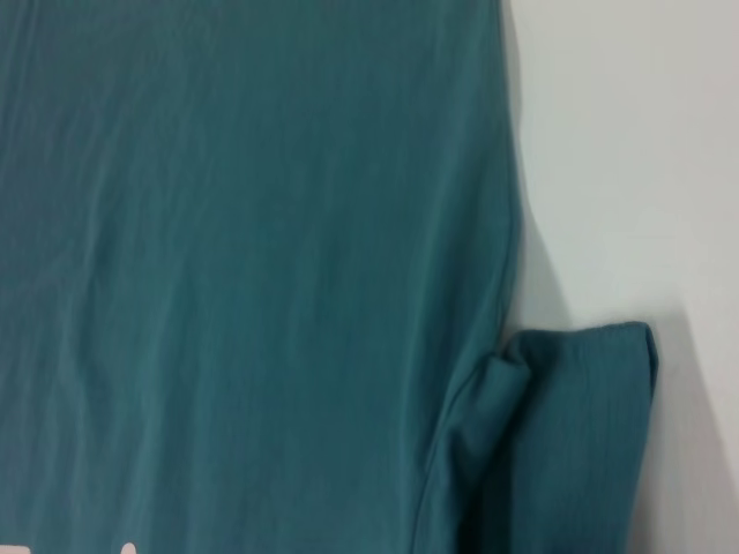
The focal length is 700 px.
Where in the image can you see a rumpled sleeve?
(577, 439)

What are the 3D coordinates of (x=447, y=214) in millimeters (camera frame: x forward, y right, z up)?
(260, 26, 25)

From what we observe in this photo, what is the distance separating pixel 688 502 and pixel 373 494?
9.9cm

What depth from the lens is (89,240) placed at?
0.385 metres

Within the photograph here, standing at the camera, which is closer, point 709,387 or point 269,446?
point 709,387

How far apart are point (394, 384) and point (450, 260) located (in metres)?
0.049

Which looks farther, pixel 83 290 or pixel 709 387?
pixel 83 290

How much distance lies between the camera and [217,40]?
1.275ft

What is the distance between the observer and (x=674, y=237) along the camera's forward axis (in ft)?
0.718

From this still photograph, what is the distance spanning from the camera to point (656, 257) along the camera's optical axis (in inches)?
8.64

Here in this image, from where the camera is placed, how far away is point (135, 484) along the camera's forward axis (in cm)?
30.3

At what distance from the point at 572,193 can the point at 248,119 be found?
177mm

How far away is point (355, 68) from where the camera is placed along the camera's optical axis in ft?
1.057

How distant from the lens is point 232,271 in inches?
12.47

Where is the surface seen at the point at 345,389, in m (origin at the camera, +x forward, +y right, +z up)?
(0.262, -0.011, -0.041)

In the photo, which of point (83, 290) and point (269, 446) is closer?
point (269, 446)

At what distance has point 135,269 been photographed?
0.355 m

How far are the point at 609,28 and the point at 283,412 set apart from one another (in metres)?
0.189
